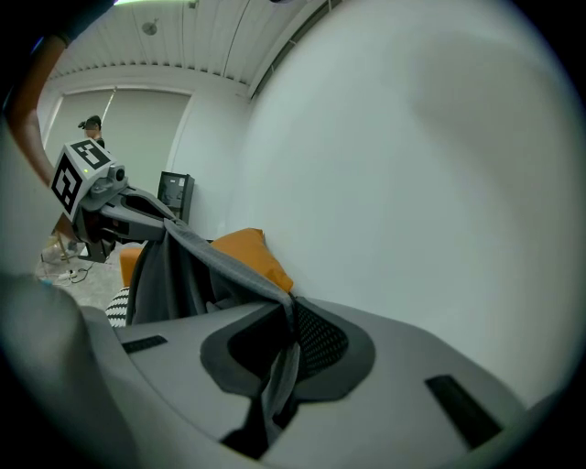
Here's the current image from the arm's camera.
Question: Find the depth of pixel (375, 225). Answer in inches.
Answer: 8.0 in

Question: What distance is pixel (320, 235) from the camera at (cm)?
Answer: 30.3 cm

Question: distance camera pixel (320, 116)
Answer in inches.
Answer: 13.6 in

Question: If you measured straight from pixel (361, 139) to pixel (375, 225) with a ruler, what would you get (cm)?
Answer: 18.0 cm

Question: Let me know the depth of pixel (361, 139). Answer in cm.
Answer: 23.1 cm

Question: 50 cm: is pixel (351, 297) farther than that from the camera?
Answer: No

